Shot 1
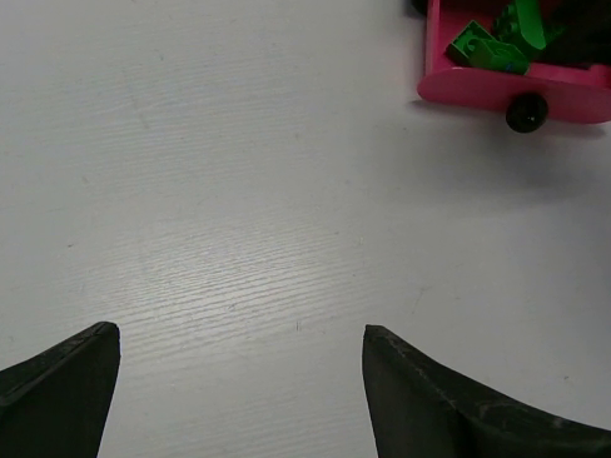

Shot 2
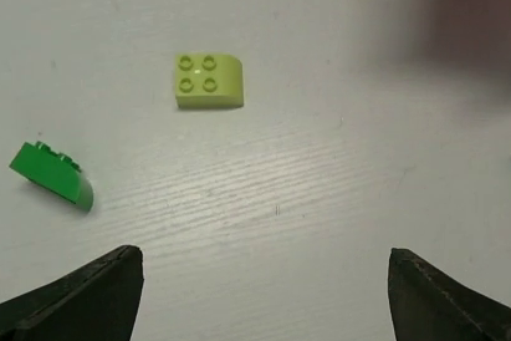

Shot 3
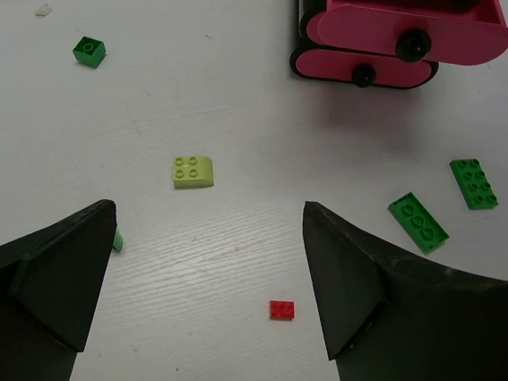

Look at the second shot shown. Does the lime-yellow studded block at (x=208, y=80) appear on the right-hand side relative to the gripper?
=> No.
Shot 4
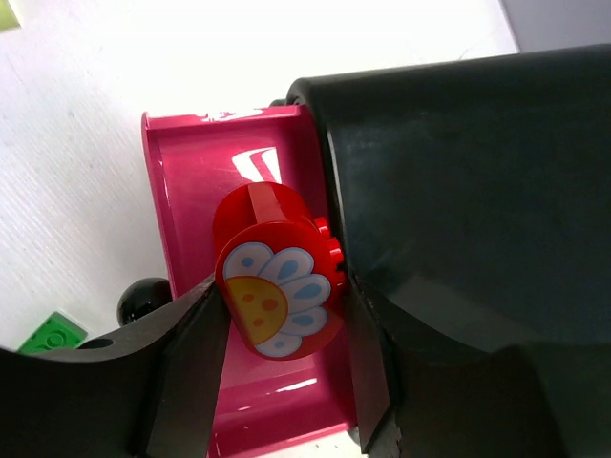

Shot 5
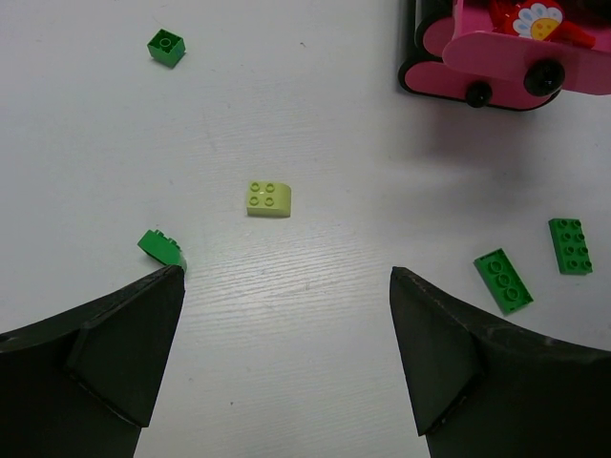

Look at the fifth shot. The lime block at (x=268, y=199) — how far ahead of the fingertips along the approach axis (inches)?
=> 7.8 inches.
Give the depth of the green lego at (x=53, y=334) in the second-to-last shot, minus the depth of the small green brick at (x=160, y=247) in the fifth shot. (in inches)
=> -2.5 inches.
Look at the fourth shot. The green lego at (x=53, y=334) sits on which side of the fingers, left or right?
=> Left.
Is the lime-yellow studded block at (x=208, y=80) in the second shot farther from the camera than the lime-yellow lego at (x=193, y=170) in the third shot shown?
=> No.
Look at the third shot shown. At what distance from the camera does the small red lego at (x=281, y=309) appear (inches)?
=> 13.9 inches.
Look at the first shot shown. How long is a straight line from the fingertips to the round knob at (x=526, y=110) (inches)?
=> 13.8 inches.
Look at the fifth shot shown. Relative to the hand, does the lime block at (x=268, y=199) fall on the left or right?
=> Left.
